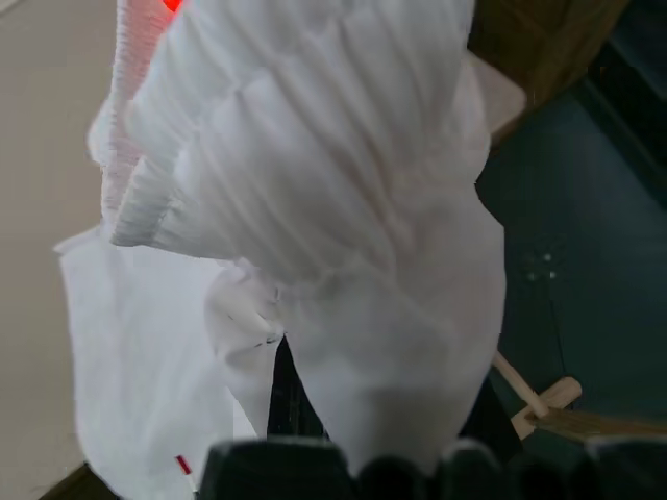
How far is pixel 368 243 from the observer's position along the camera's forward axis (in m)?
0.094

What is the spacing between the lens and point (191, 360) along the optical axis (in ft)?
0.819

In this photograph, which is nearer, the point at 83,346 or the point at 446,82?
the point at 446,82

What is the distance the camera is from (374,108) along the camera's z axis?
93 mm

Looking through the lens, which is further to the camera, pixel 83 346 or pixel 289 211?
pixel 83 346

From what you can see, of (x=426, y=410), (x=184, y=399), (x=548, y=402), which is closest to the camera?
(x=426, y=410)

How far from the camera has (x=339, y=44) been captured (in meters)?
0.088

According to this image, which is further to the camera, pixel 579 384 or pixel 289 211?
pixel 579 384

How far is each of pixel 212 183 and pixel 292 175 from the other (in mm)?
20

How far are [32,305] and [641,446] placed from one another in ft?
1.101

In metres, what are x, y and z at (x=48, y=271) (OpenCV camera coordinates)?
(-0.199, 0.015, 0.290)

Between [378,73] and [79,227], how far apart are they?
285 mm

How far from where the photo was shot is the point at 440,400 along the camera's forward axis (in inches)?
3.36

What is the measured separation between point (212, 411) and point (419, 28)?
0.226 meters

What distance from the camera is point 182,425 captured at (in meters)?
0.241

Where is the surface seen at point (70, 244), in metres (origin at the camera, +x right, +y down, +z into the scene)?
(-0.187, -0.004, 0.296)

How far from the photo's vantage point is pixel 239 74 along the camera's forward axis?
0.091 m

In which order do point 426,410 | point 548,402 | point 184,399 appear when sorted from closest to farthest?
1. point 426,410
2. point 184,399
3. point 548,402

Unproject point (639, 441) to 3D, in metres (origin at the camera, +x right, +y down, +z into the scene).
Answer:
(0.040, 0.025, 0.053)

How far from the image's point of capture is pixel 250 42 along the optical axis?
0.286ft

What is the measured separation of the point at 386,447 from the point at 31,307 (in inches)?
11.54

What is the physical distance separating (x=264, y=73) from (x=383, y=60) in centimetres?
2.6

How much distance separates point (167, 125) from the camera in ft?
0.328
